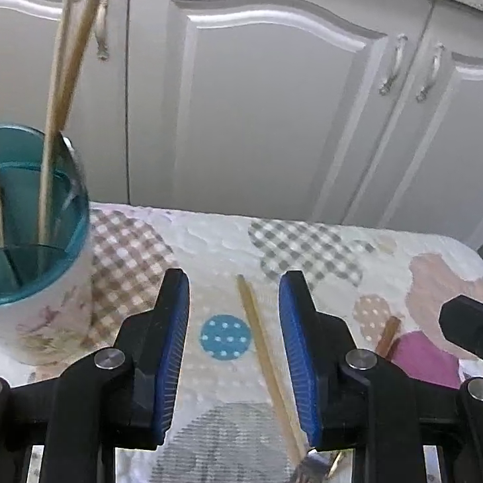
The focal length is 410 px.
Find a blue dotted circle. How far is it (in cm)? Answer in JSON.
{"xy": [223, 335], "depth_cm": 31.5}
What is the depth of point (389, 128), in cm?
67.7
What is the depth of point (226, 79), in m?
0.612
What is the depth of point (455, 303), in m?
0.132
